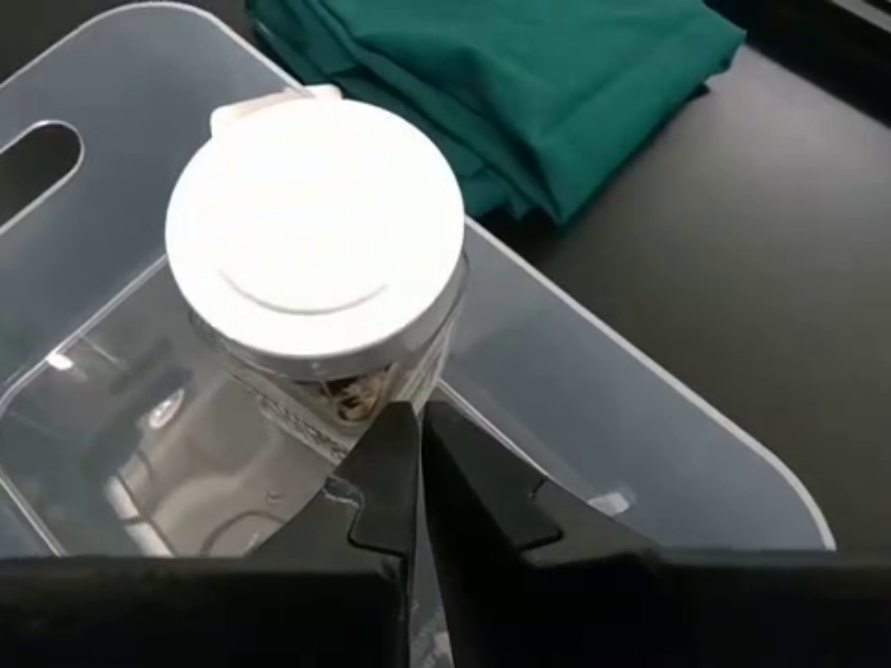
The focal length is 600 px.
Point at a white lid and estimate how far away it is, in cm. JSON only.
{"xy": [314, 225], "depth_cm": 9.0}
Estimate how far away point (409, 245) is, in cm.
9.0
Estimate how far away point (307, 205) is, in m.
0.091
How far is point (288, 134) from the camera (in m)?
0.096
